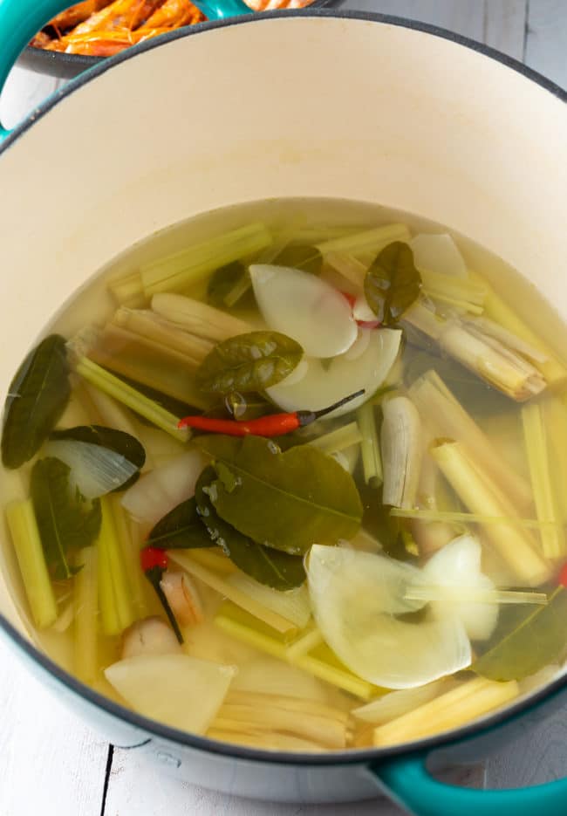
What's the camera's distance to the green leaf near 283,493? A rough figure will do. Use a full sentence.
In this image, the depth of the green leaf near 283,493 is roughly 46 cm.
I'd like the distance from the camera to point 351,418. A rough figure will do. Use a full sentence.
Relative to the camera, point 351,418 sits at a depth of 51 cm.
How far away from the viewer does the red chili pepper near 263,421 sit? A rough figure will do. Use a full sentence.
Along the camera's viewing axis, the red chili pepper near 263,421 is 50 cm out.
Depth estimate for the white onion slice near 374,625, please. A rough figure will do. Use a full sentence.
Measured from the camera, the white onion slice near 374,625 is 45 cm away.
If I'm looking through this camera, how far away is the lemongrass stalk near 470,517? A rough figure will do. Use a full sentence.
The lemongrass stalk near 470,517 sits 48 cm from the camera.
In this picture, how far from the camera is point 126,419? A rough figure will do. Use a full sentence.
The camera depth at point 126,419 is 50 cm.
